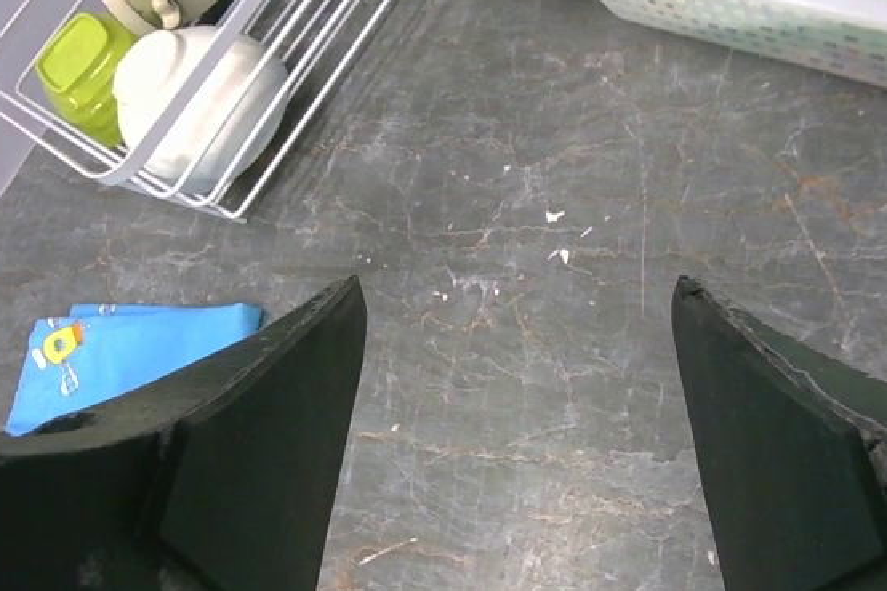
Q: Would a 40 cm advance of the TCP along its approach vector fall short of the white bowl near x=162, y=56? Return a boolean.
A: False
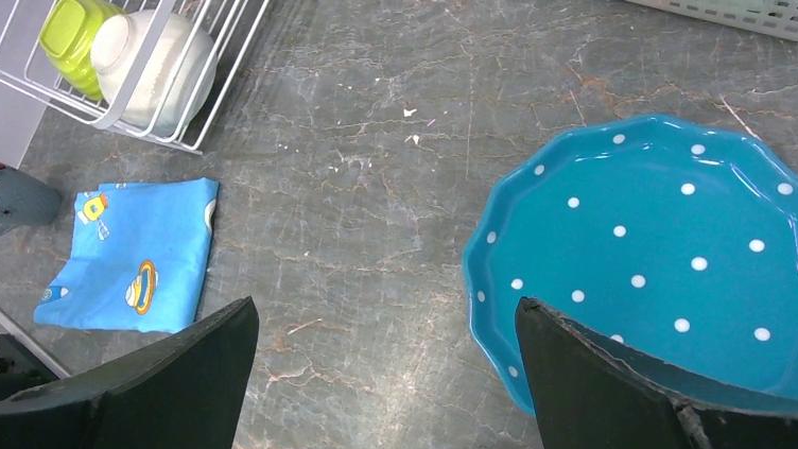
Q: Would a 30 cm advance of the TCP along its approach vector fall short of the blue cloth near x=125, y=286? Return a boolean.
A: False
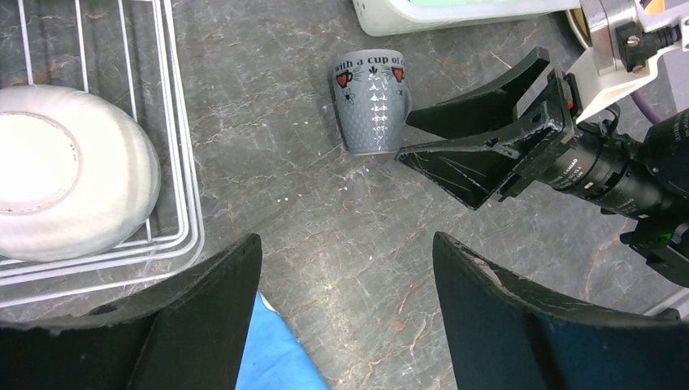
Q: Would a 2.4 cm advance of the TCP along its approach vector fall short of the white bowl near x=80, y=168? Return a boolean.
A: True
